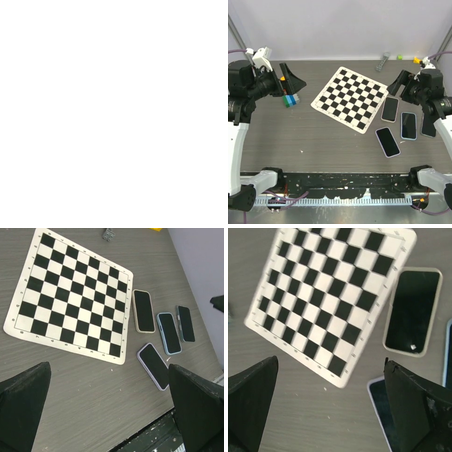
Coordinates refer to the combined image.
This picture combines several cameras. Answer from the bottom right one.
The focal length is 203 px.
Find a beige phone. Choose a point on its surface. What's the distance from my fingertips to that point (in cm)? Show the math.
Where the fingertips would meet: pixel (329, 363), depth ≈ 14.9 cm
Beige phone: pixel (412, 311), depth ≈ 35.6 cm
Ahead = object depth − fingertip depth = 35.6 − 14.9 = 20.7 cm
Right of the fingertips ≈ 14.3 cm
Down from the fingertips ≈ -6.9 cm
Total distance = √(ahead² + right² + down²) = √(20.7² + 14.3² + (-6.9)²) = 26.1 cm
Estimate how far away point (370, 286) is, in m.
0.40
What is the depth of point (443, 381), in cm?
33.2
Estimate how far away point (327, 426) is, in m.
0.44
